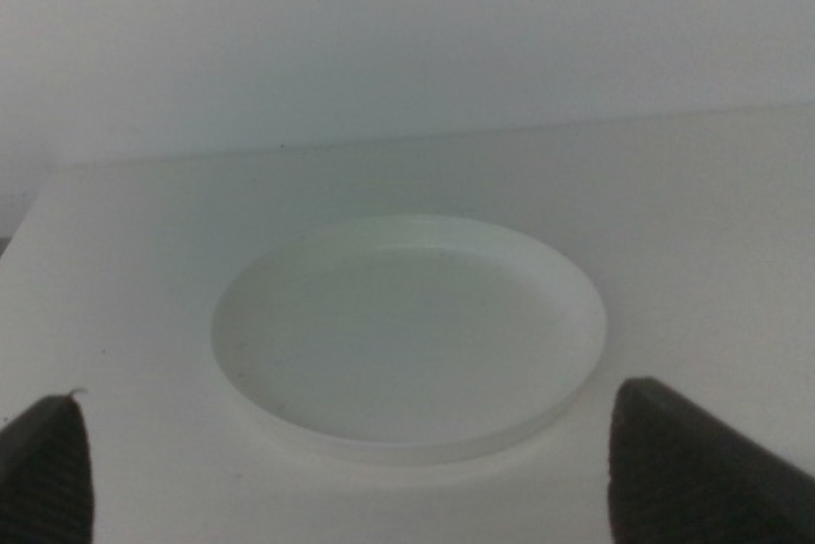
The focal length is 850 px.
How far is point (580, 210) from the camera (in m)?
0.512
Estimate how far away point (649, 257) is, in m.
0.459
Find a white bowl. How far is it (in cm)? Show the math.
Location: (408, 331)
Edge pixels: (219, 303), (598, 358)
Apparent size = sqrt((598 - 219)^2 + (358 - 303)^2) = 383 px
True size: about 18.0 cm
Depth = focal length * true size / apparent size = 850 * 18.0 / 383 = 39.9 cm
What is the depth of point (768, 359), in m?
0.375
